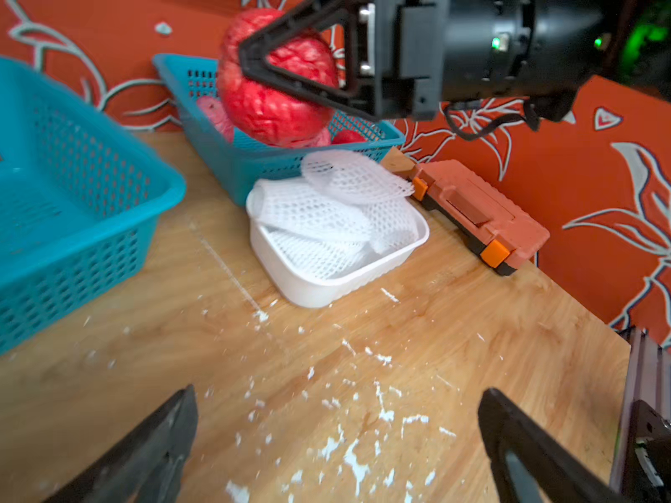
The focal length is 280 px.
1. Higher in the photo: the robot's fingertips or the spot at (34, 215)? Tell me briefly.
In the photo, the spot at (34, 215) appears higher than the robot's fingertips.
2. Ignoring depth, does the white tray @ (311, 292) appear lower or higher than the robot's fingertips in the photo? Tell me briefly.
The white tray @ (311, 292) is higher in the photo.
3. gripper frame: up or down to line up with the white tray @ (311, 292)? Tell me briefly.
It's down in the gripper's frame.
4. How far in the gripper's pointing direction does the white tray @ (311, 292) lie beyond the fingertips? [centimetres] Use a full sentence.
The remaining forward travel before the fingers are even with the white tray @ (311, 292) is 17.7 centimetres.
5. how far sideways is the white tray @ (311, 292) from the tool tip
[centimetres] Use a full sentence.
The lateral offset of the white tray @ (311, 292) from the gripper fingertips is 2.9 centimetres to the left.
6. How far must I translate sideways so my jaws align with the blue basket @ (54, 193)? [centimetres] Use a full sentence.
Relative to the jaws, the side-to-side position of the blue basket @ (54, 193) is 32.5 centimetres to the left.
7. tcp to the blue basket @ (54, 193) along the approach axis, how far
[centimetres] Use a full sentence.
The forward distance from the fingertips along the approach axis to the blue basket @ (54, 193) is 24.8 centimetres.
